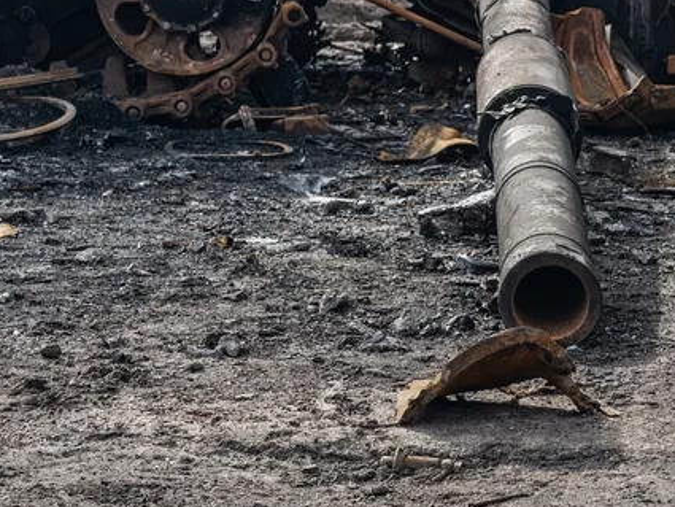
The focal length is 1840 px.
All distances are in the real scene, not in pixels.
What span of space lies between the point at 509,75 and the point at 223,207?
139cm

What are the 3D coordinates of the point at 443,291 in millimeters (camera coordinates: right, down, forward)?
(337, 121, 5829)

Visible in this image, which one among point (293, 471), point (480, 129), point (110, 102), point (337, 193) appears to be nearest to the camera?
point (293, 471)

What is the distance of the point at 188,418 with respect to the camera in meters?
4.58

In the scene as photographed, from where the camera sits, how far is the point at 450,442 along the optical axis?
14.1 feet

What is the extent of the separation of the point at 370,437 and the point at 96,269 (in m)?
2.19

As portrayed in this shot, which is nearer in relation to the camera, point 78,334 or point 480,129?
point 78,334

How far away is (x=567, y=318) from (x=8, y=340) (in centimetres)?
160

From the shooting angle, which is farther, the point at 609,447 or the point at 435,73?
the point at 435,73

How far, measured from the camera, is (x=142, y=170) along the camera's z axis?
8453mm

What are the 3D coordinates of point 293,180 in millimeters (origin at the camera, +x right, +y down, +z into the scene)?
(-195, -323, 8167)

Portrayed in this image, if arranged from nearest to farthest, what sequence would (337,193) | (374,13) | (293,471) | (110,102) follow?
(293,471), (337,193), (110,102), (374,13)

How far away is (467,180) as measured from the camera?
800 centimetres

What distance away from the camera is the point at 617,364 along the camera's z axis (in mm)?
4991

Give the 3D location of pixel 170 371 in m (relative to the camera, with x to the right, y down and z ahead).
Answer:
(-0.45, 0.31, 5.02)

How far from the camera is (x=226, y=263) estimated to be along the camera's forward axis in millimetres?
6370

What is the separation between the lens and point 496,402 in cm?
461

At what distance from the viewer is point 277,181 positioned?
8.16 m

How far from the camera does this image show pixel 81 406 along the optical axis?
15.4 feet

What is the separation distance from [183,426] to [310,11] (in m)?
6.83

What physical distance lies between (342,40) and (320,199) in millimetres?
7483

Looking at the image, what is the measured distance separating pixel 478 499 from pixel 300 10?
592 centimetres
